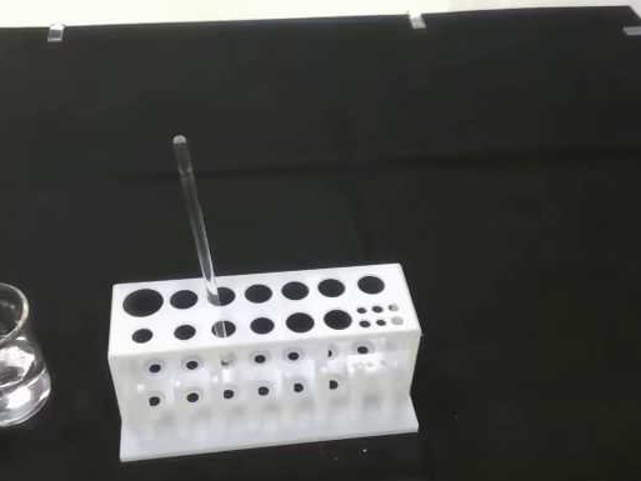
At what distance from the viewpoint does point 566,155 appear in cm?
88.3

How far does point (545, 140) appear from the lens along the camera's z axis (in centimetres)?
90.3

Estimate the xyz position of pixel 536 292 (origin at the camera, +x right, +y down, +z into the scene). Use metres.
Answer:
(0.202, 0.049, 0.723)

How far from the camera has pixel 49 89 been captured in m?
0.93

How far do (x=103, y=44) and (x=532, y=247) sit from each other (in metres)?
0.62

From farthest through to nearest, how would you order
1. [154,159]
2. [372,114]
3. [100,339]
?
[372,114], [154,159], [100,339]

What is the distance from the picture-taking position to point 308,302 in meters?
0.58

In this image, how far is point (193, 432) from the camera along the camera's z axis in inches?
23.04

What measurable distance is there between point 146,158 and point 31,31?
331mm

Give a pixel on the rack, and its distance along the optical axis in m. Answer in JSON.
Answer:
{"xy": [266, 359], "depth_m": 0.571}

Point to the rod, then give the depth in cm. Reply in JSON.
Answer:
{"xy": [199, 225], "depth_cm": 52.2}

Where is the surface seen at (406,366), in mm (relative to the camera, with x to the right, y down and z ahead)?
(66, 97, 589)

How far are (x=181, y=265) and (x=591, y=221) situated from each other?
0.42 meters

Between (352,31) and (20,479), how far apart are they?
74.2 centimetres

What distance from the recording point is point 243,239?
0.76 meters

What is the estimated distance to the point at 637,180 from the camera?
0.85 meters

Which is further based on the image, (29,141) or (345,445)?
(29,141)

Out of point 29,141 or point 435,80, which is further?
point 435,80

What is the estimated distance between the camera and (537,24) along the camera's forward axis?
3.645 ft
